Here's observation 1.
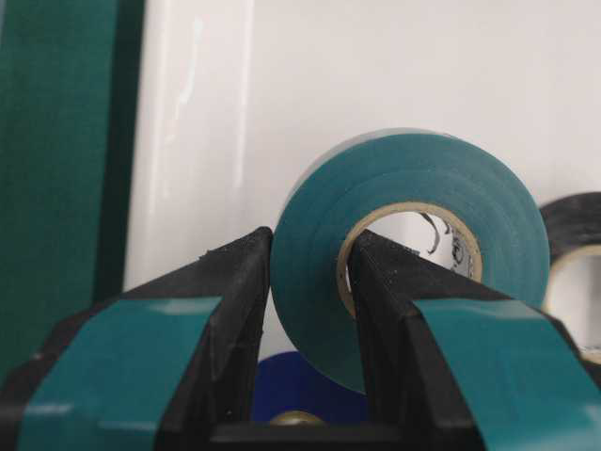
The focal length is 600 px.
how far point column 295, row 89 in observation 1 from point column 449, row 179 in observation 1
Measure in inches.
4.4 in
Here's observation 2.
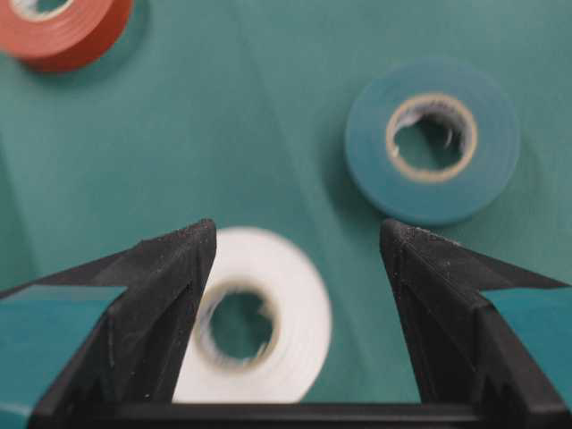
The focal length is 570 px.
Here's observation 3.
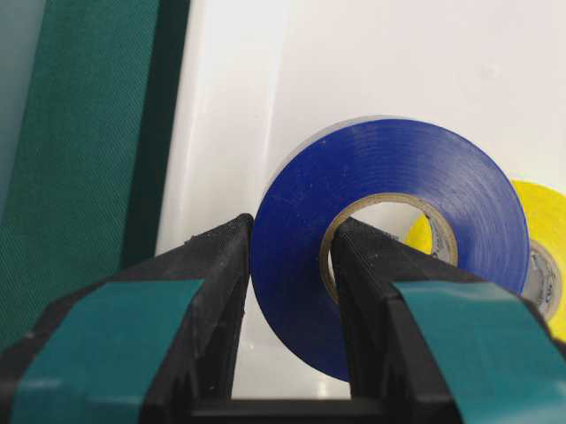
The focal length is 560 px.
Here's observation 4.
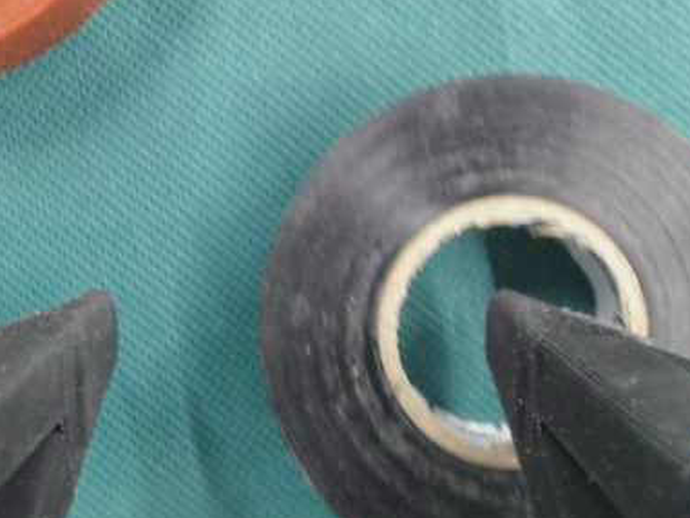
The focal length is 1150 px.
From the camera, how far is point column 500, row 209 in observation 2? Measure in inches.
9.6 in
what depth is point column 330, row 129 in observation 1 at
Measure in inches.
9.0 in
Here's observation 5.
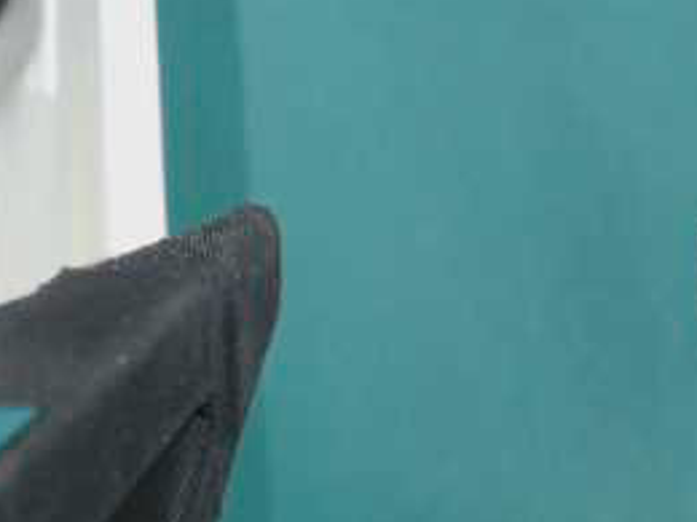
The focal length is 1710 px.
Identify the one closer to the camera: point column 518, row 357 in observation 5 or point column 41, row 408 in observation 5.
Point column 41, row 408 in observation 5
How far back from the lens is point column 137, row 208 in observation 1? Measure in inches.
8.6 in
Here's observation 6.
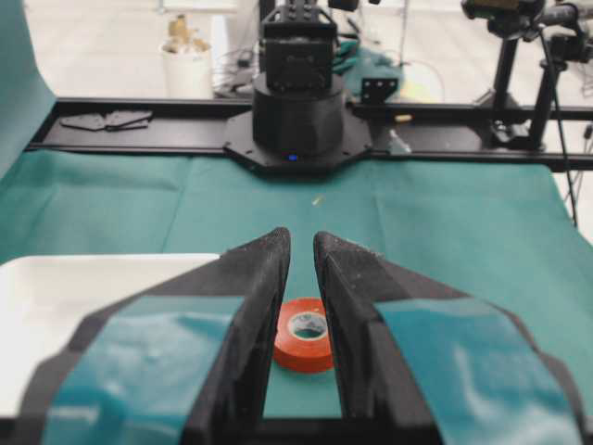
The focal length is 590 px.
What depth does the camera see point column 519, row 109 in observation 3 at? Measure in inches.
8.4 in
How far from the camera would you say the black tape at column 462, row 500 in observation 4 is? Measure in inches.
6.3 in
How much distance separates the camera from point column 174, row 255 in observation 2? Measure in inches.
5.0 in
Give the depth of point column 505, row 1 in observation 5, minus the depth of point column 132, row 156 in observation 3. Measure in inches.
4.1 in
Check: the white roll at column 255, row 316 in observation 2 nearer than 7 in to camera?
No
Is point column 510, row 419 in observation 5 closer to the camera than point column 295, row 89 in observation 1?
No
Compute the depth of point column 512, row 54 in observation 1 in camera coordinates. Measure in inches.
8.6 in
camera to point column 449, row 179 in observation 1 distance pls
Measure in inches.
5.2 in
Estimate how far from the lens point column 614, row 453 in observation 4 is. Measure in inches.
4.6 in
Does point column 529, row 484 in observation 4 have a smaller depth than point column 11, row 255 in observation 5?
Yes
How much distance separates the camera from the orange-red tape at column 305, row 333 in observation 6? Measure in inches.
21.1 in
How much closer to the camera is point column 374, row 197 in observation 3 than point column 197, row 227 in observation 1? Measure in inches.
3.8 in
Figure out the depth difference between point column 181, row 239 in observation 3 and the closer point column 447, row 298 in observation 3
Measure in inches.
4.9 in
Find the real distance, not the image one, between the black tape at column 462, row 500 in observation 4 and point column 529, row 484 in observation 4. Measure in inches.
0.6 in
